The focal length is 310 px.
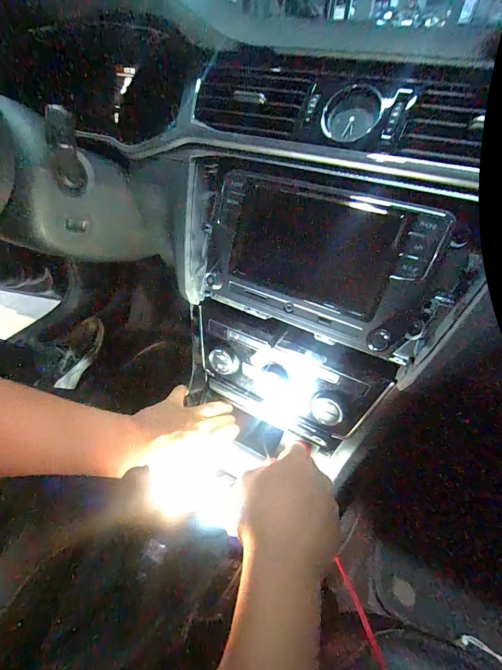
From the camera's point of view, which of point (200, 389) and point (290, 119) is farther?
point (200, 389)

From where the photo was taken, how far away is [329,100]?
27.4 centimetres

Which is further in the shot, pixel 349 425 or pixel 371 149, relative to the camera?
pixel 349 425

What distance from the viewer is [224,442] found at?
0.406m

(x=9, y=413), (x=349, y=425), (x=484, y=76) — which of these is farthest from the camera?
(x=349, y=425)

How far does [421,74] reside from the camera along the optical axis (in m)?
0.245

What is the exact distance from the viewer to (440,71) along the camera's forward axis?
0.240 metres

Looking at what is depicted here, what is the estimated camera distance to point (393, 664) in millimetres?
286

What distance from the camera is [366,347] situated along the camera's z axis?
29.7 centimetres

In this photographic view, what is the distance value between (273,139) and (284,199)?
0.175 feet

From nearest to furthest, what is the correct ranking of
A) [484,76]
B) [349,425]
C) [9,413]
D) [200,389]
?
[484,76]
[9,413]
[349,425]
[200,389]

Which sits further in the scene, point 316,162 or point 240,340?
point 240,340

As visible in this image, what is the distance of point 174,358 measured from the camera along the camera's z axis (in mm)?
938

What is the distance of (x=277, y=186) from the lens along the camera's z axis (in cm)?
30.5

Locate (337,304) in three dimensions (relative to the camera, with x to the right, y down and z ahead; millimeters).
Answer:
(80, -29, 292)

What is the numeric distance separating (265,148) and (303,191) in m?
0.056

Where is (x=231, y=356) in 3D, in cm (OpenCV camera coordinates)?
(-2.5, 2.7, 39.9)

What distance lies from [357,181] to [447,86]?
86mm

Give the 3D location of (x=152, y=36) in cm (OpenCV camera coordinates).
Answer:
(-11.1, -33.9, 35.5)

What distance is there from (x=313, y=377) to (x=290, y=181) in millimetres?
206

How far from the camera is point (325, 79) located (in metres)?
0.275

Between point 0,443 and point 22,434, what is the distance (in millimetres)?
16

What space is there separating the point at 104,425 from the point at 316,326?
0.231m
